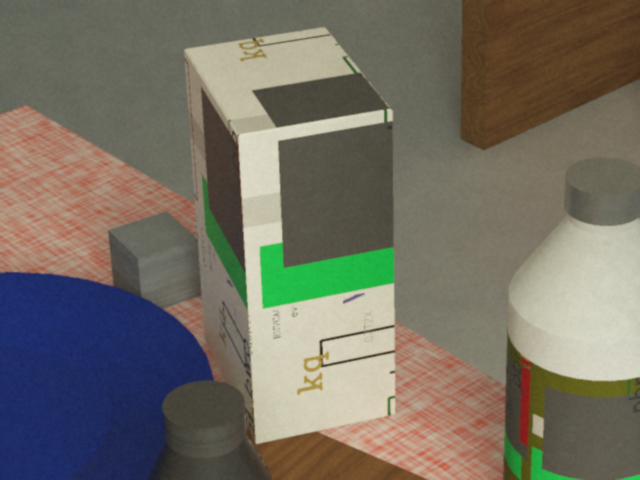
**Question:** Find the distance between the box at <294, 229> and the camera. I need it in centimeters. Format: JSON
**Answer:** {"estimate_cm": 78.7}

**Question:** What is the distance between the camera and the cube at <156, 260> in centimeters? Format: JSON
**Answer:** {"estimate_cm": 92.3}

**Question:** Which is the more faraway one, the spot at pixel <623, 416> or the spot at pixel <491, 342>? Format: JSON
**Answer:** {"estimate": "spot at pixel <491, 342>"}

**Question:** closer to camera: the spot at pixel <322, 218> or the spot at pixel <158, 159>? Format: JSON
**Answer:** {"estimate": "spot at pixel <322, 218>"}

